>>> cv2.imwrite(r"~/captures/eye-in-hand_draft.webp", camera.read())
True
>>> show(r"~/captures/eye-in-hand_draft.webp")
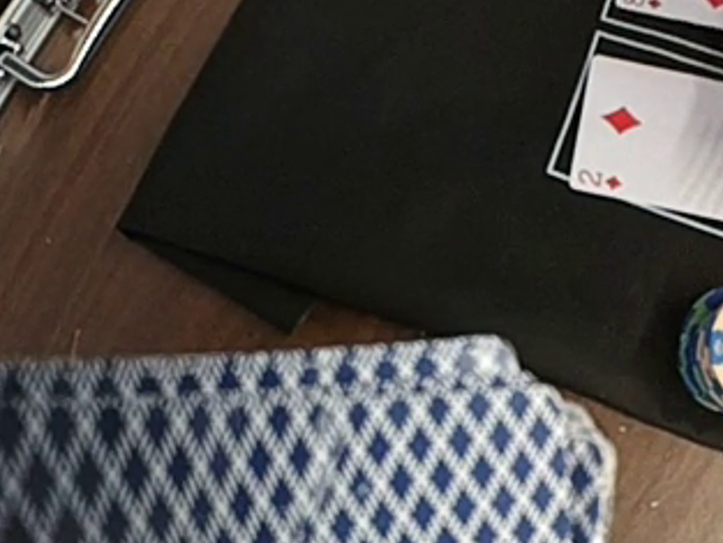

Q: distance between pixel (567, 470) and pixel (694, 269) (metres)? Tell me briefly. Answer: It comes to 0.220 metres.
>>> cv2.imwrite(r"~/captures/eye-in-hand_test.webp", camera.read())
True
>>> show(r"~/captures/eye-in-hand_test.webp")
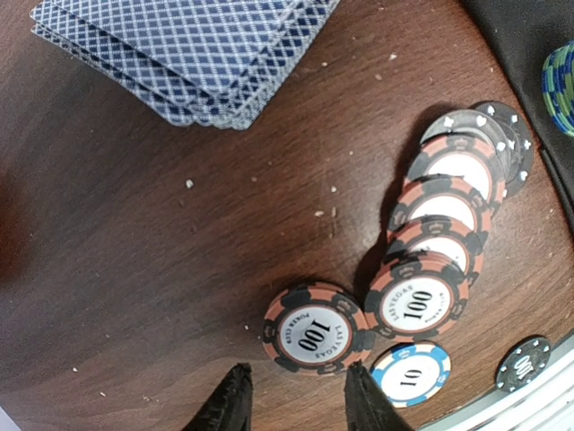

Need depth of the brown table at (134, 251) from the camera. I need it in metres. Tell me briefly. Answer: That's 0.113 metres.
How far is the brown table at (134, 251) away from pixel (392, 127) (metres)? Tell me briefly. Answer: Roughly 0.111 metres in a straight line.
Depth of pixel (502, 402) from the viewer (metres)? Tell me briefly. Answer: Roughly 0.127 metres from the viewpoint.
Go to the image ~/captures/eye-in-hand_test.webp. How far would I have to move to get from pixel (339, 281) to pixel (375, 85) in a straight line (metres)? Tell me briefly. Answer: Estimated: 0.073 metres.
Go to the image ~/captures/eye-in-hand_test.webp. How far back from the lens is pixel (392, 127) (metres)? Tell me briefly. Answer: Close to 0.098 metres.
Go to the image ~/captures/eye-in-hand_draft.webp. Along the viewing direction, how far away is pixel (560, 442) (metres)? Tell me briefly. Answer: Close to 0.071 metres.
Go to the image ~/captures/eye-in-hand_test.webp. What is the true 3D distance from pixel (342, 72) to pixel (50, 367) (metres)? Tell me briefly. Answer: I get 0.232 metres.
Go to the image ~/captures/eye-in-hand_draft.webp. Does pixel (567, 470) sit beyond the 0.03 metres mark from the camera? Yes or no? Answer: yes
